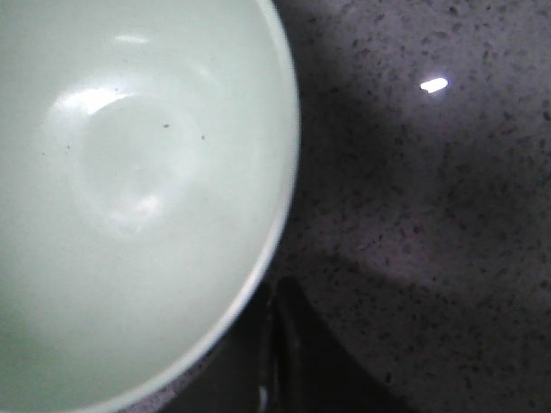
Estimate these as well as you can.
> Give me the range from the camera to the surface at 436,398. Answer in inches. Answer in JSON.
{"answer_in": 5.4}
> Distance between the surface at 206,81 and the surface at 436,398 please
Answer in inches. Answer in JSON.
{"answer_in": 4.8}
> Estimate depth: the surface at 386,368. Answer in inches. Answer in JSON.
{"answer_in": 5.5}
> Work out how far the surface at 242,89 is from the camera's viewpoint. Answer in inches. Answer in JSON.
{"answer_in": 5.3}
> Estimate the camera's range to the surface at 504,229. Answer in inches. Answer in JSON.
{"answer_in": 5.3}
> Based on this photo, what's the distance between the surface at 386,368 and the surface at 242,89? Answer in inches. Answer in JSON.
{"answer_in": 3.8}
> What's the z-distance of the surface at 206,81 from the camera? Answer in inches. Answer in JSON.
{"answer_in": 5.8}
